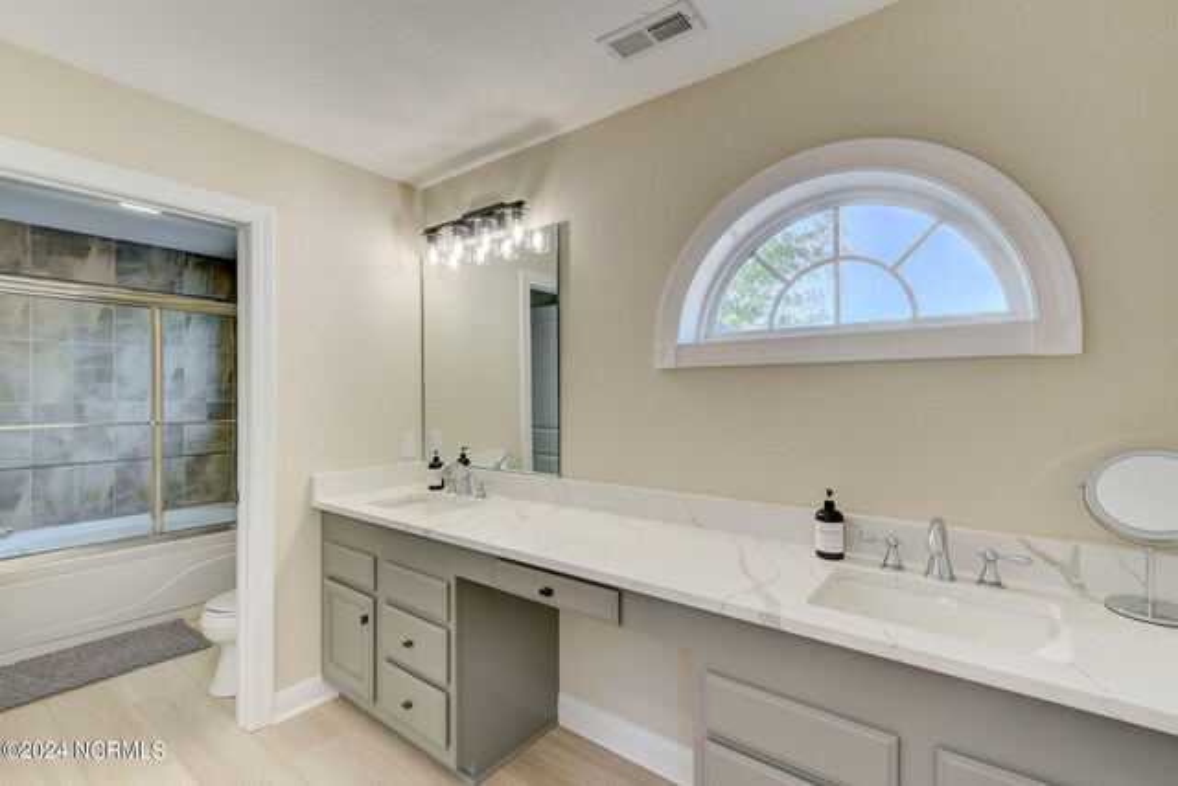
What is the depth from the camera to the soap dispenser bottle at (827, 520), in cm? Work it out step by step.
Opposite edges: (829, 489), (829, 559)
Physical size across the line of sight ≈ 20.0 cm
Size in pixels = 559 - 489 = 70 px
Focal length ≈ 530 px
Distance from the camera = focal length * physical size / size in pixels = 530 * 20.0 / 70 = 151.4 cm
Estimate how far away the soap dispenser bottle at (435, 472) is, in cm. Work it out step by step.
Opposite edges: (435, 449), (435, 490)
Physical size across the line of sight ≈ 19.8 cm
Size in pixels = 490 - 449 = 41 px
Distance from the camera = focal length * physical size / size in pixels = 530 * 19.8 / 41 = 256.0 cm
